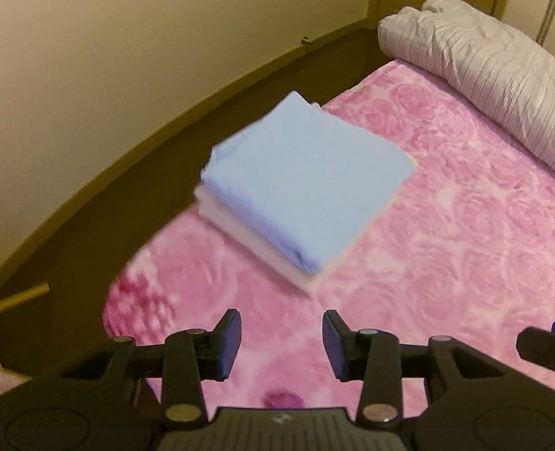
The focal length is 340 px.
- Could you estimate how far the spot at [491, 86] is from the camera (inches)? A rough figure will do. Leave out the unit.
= 24
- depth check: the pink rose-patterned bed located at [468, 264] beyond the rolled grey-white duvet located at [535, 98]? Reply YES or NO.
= NO
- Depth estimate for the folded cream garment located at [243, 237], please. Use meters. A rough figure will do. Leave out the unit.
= 0.47
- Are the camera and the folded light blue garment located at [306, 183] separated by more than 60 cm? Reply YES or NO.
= NO
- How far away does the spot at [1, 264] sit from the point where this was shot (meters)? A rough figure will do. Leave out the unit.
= 0.94
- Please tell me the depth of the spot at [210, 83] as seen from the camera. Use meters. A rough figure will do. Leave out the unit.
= 1.34
